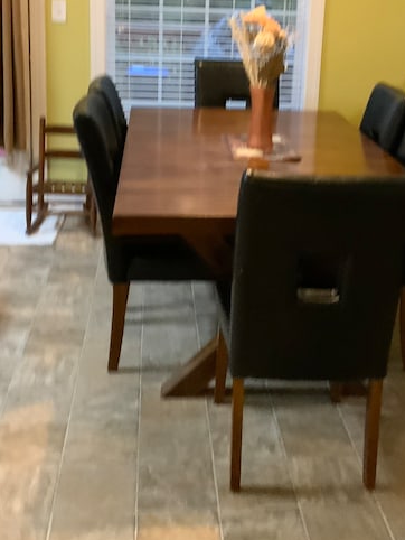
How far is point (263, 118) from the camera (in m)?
2.725
